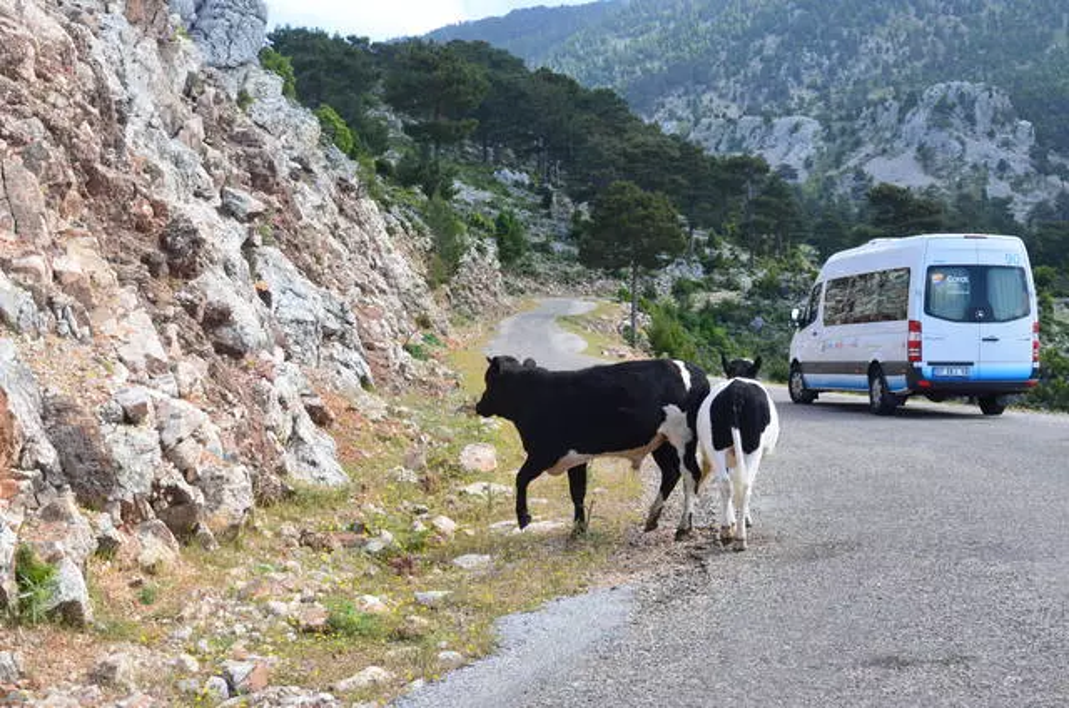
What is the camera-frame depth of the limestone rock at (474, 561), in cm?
916.4
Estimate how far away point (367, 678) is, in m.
6.008
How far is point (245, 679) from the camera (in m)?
5.955
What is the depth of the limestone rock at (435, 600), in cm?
784.0
